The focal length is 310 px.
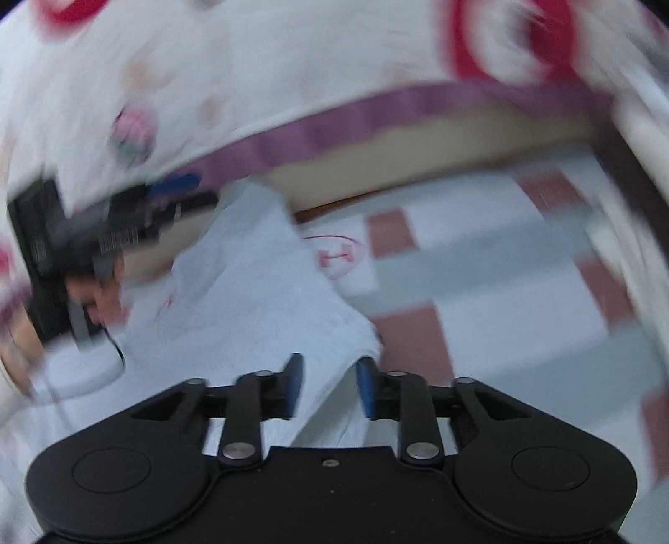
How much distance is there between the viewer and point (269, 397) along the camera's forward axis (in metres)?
0.090

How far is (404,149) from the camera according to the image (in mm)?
303

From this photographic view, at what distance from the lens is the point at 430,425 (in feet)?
0.212

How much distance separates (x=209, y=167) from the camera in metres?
0.311

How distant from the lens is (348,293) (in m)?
0.259

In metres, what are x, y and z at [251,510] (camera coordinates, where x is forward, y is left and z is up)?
(0.040, 0.013, -0.036)

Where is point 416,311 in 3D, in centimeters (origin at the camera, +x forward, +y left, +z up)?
(22.6, -6.4, -2.0)

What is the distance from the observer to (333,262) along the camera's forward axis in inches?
11.30

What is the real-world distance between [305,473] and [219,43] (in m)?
0.325

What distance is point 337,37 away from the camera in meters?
0.216

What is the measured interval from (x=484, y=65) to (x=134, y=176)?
1.351 feet

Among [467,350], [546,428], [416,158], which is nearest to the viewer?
[546,428]

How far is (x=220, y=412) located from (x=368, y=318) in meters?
0.165

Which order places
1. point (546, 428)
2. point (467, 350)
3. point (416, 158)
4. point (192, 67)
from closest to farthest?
point (546, 428)
point (467, 350)
point (192, 67)
point (416, 158)

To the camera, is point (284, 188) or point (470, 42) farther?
point (284, 188)

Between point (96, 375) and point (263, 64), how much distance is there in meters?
0.415

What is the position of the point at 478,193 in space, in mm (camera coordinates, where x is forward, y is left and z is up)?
(273, -145, 90)

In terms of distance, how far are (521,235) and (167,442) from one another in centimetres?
27.4

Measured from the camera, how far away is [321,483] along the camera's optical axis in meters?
0.047

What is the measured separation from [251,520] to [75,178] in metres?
0.461

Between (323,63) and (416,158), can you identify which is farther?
(416,158)

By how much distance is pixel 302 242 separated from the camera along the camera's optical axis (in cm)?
31.2

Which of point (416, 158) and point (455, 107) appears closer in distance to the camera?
point (455, 107)
